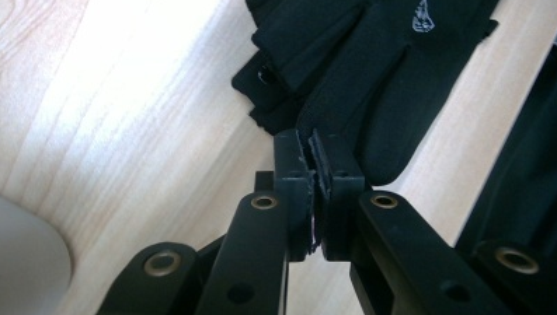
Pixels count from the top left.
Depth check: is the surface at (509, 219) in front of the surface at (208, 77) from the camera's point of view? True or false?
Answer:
false
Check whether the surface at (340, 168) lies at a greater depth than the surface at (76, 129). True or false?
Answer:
false
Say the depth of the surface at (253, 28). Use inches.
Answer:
6.9
